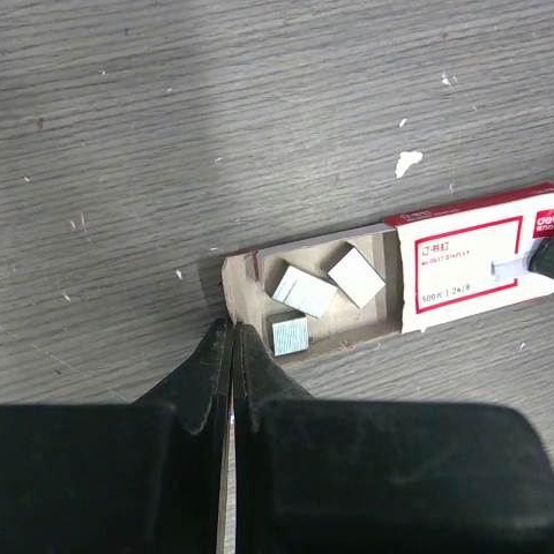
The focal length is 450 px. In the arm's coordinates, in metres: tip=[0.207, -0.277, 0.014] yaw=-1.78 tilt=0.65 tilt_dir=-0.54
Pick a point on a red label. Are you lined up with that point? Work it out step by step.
Red label: at (551, 219)
Where the gripper would land, going straight down: (228, 327)
Gap right in the image ≈ 0.111 m
Gap up in the image ≈ 0.037 m
Image right, in the arm's axes = (cos(yaw), sin(yaw)) = (cos(-1.78), sin(-1.78)) = (-0.208, -0.978)
Image up, in the arm's axes = (-sin(yaw), cos(yaw)) = (0.978, -0.208)
Move = gap right * image right + gap up * image up = 0.111 * (-0.208, -0.978) + 0.037 * (0.978, -0.208) = (0.013, -0.116) m
Goal = tip + move = (0.207, -0.277) + (0.013, -0.116) = (0.220, -0.393) m
Distance to move = sqrt(0.013^2 + (-0.116)^2) = 0.117 m
Lined up (within 0.02 m)? 0.117 >= 0.02, so no
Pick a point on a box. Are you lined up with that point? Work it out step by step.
Box: at (450, 262)
Where the gripper would land, going straight down: (228, 327)
Gap right in the image ≈ 0.074 m
Gap up in the image ≈ 0.022 m
Image right, in the arm's axes = (cos(yaw), sin(yaw)) = (cos(-1.78), sin(-1.78)) = (-0.208, -0.978)
Image up, in the arm's axes = (-sin(yaw), cos(yaw)) = (0.978, -0.208)
Move = gap right * image right + gap up * image up = 0.074 * (-0.208, -0.978) + 0.022 * (0.978, -0.208) = (0.006, -0.077) m
Goal = tip + move = (0.207, -0.277) + (0.006, -0.077) = (0.213, -0.354) m
Distance to move = sqrt(0.006^2 + (-0.077)^2) = 0.077 m
Lined up (within 0.02 m)? 0.077 >= 0.02, so no
